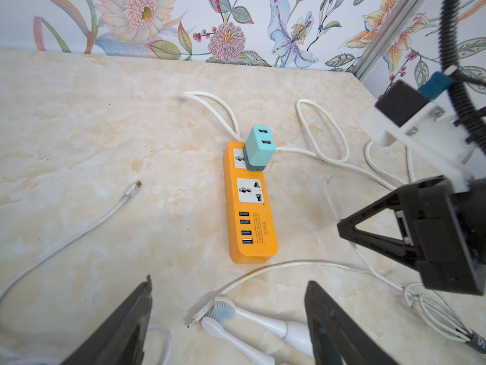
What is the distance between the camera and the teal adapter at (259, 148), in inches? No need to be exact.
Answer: 10
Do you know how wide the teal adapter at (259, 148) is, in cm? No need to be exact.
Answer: 4
